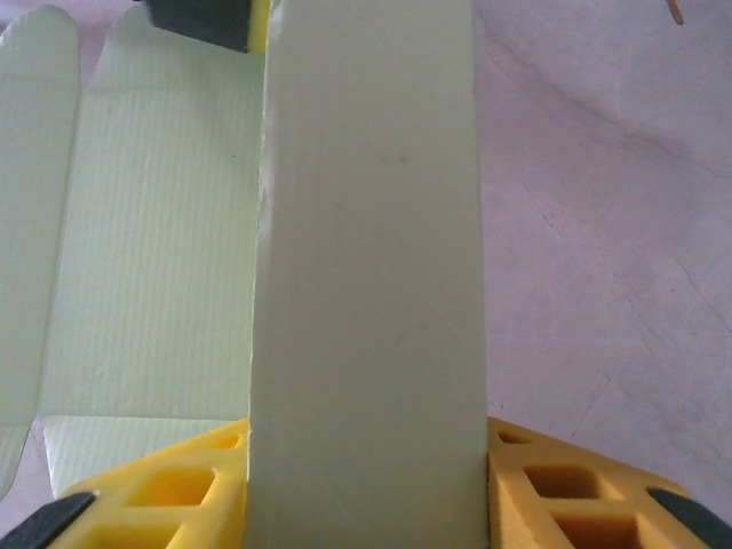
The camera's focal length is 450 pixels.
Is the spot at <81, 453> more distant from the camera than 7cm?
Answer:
Yes.
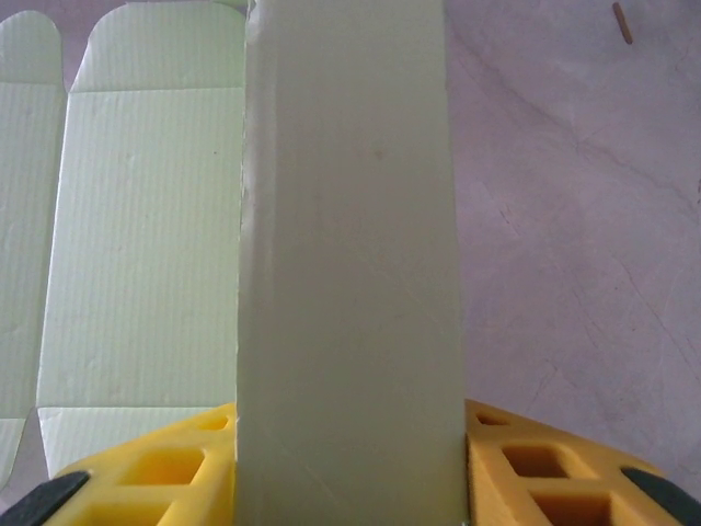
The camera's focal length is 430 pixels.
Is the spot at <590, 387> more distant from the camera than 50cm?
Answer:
No.
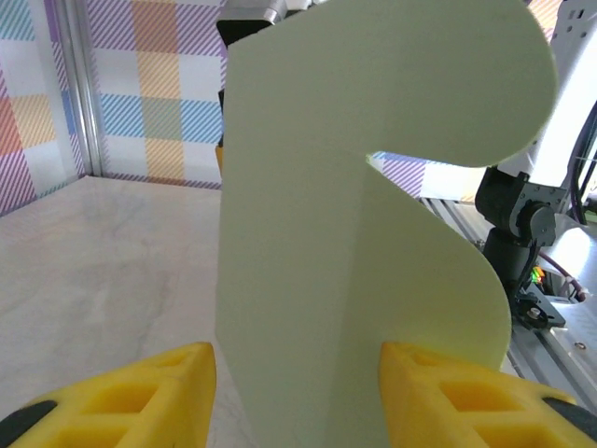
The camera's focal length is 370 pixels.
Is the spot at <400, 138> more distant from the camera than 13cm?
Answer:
No.
